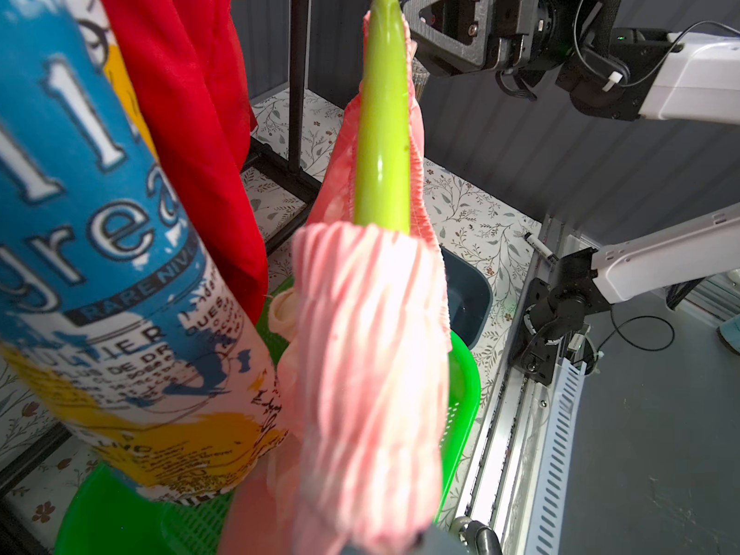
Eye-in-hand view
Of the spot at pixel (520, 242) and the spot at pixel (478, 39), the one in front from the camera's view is the spot at pixel (478, 39).
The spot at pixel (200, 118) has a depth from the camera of 12.4 centimeters.
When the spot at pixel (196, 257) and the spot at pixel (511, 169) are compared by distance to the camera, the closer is the spot at pixel (196, 257).
